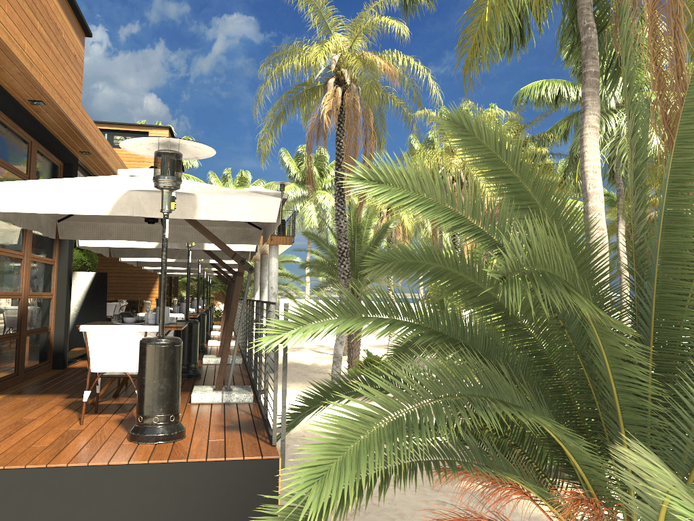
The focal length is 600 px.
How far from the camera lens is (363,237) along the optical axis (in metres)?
21.8

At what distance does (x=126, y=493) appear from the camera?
3.71m

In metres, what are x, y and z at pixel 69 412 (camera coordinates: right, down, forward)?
(-2.43, 1.43, 5.26)

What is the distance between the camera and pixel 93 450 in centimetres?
399

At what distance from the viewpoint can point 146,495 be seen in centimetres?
374

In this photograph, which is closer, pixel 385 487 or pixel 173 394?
pixel 385 487

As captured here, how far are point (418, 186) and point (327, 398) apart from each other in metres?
1.99

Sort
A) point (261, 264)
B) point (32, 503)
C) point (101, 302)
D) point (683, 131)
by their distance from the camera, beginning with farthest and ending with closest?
point (261, 264)
point (101, 302)
point (32, 503)
point (683, 131)

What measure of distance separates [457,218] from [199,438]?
2432 millimetres

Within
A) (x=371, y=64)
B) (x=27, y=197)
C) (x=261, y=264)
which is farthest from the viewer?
(x=261, y=264)

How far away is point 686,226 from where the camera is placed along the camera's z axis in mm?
3199

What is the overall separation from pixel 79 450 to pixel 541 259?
3.22 m

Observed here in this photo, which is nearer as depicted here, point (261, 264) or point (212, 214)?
point (212, 214)

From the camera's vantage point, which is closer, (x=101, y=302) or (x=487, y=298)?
(x=487, y=298)

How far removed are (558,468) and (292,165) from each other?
48090mm

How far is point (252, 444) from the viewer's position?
13.9 ft

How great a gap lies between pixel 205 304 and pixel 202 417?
14.4 m

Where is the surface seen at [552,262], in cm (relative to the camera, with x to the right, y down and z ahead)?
(93, 6, 272)

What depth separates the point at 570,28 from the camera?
44.3ft

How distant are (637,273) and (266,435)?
2.85 m

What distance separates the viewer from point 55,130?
23.6 feet

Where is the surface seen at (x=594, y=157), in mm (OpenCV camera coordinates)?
(4508, -1660, 10936)

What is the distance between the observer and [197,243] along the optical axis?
8264 mm
